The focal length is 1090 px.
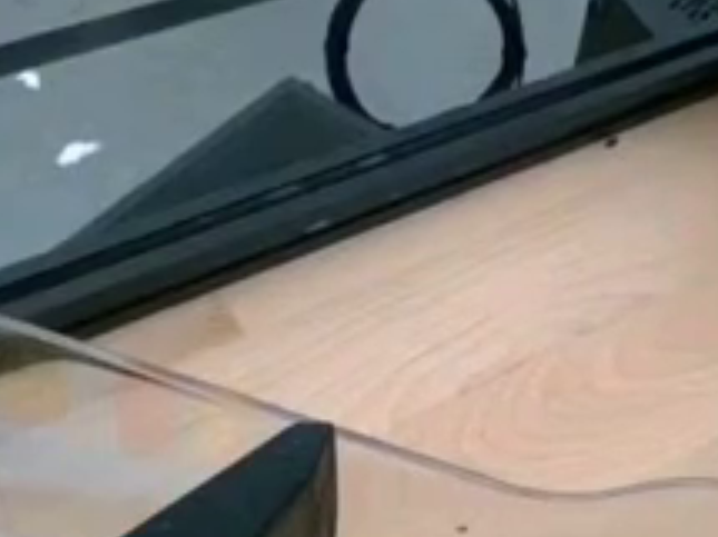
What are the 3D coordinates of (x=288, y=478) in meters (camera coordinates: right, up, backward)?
(-0.006, -0.018, -0.091)

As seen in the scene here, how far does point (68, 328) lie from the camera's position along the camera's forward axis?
30.8 cm

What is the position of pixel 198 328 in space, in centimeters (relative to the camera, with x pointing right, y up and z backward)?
(-4.5, -1.7, -31.2)

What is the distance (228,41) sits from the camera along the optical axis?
1.699m

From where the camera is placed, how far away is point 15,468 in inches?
11.09

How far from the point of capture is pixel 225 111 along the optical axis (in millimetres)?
1601

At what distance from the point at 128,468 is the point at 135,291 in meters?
0.052

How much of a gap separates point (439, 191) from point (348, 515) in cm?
11.4

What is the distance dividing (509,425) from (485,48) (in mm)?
1407

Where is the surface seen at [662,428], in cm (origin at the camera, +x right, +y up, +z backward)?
(8.5, -4.5, -29.7)

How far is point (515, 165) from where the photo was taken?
0.355m

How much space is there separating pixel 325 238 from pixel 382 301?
28 mm

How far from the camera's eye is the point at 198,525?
0.268 ft

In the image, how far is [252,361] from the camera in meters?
0.307

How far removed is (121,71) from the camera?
1647 millimetres

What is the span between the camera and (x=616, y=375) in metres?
0.308

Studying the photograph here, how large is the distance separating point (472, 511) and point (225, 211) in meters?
0.113

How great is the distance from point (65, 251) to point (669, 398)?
0.176 meters
